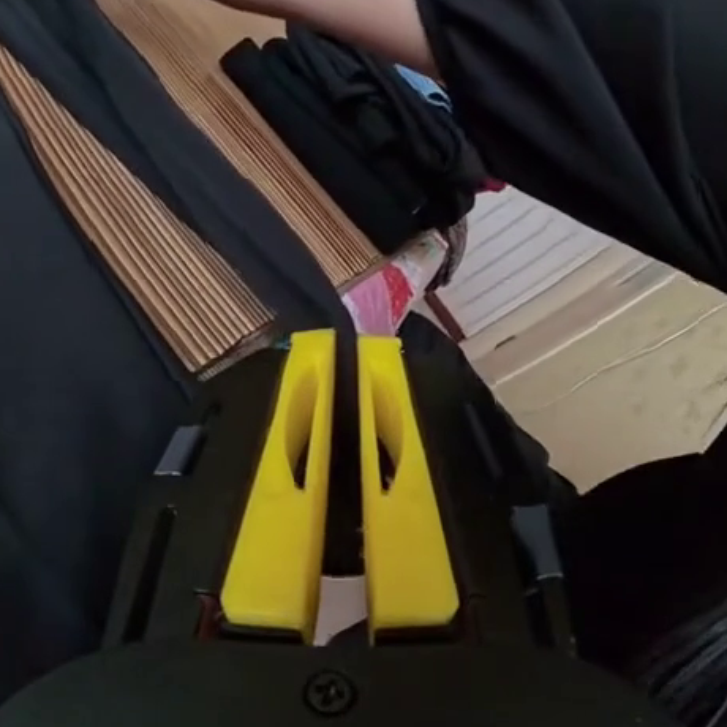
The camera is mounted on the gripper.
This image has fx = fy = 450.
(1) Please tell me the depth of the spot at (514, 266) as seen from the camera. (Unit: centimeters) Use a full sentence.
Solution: Looking through the camera, the spot at (514, 266) is about 253.9 centimeters away.
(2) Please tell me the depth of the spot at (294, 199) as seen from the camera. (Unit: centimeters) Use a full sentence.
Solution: Looking through the camera, the spot at (294, 199) is about 43.5 centimeters away.
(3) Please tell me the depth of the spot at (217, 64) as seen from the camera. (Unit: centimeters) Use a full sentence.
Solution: Looking through the camera, the spot at (217, 64) is about 49.4 centimeters away.
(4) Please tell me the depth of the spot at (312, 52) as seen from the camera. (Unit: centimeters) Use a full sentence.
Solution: Looking through the camera, the spot at (312, 52) is about 46.5 centimeters away.
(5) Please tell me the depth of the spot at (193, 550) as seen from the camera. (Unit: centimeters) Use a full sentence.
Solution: Looking through the camera, the spot at (193, 550) is about 6.8 centimeters away.
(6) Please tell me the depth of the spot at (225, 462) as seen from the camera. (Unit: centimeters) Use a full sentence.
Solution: Looking through the camera, the spot at (225, 462) is about 8.3 centimeters away.
